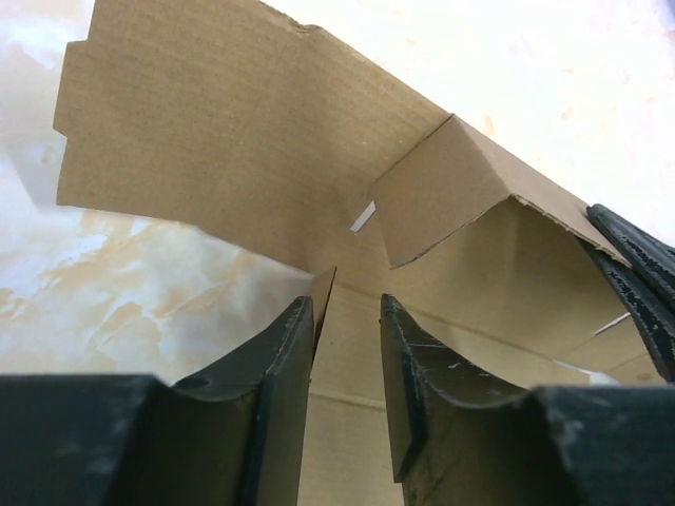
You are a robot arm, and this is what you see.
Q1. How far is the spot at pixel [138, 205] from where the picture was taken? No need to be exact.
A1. around 6 in

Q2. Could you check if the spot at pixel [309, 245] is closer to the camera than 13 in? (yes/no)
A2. yes

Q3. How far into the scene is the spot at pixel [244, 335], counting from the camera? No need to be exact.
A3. around 7 in

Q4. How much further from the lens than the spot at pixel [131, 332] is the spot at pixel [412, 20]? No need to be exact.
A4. around 4 in

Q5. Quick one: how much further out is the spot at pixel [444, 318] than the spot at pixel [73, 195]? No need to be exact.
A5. around 3 in

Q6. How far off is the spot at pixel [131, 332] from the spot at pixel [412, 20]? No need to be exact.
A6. around 10 in

